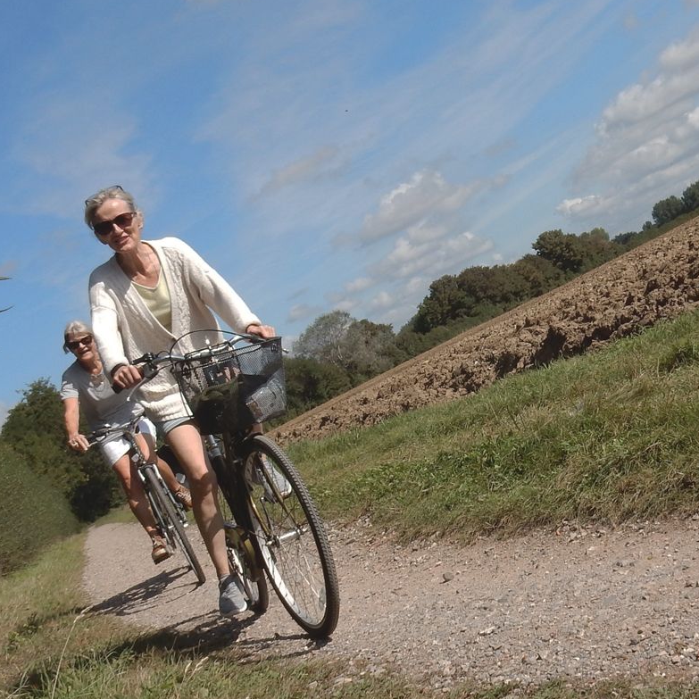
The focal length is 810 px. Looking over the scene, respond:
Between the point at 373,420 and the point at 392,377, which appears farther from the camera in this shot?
the point at 392,377

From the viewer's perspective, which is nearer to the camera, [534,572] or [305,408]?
[534,572]

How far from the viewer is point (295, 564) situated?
4.11 metres

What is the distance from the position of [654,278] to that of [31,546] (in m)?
12.2

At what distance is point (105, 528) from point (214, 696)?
2310cm

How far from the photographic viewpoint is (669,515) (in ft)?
13.7

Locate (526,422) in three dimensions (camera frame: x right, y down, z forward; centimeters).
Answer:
(140, 58, 633)

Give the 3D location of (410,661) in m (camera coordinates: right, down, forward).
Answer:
(0.26, 1.35, 3.48)

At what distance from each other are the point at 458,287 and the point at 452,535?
35.7 metres

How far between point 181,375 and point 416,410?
7765 millimetres

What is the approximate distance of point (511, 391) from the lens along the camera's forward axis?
26.8ft

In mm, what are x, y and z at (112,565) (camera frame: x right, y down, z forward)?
(-3258, 2977, 11180)

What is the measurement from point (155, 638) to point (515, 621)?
228 centimetres

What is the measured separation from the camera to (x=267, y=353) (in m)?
3.76

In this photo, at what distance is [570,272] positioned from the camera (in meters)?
40.1

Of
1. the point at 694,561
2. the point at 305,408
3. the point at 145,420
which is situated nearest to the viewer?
the point at 694,561

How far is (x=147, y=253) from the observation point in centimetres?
408

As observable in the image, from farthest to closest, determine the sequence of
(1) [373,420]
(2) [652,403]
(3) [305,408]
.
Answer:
(3) [305,408] > (1) [373,420] > (2) [652,403]

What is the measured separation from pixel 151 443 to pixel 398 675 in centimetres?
425

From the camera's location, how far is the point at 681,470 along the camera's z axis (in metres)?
4.33

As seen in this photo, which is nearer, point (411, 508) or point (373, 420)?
point (411, 508)

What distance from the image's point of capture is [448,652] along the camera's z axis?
348 cm

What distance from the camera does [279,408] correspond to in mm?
3867
